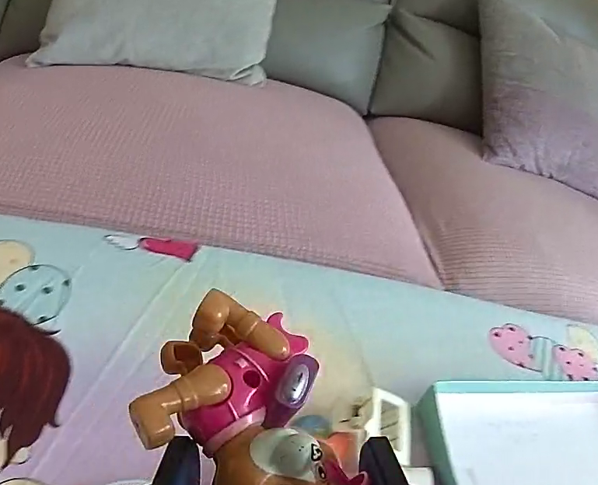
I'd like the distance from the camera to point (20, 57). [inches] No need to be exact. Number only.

30

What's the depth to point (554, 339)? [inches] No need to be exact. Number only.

18

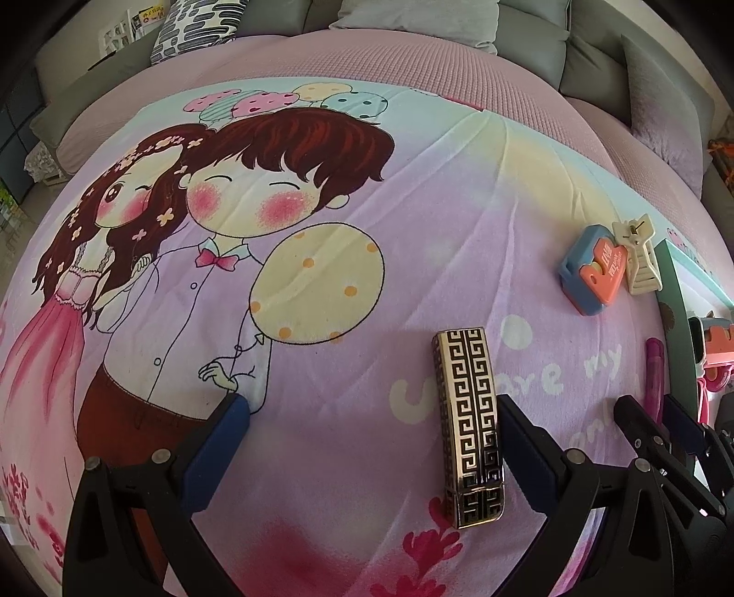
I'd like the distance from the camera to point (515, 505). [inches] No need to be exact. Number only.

4

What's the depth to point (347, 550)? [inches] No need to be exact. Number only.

3

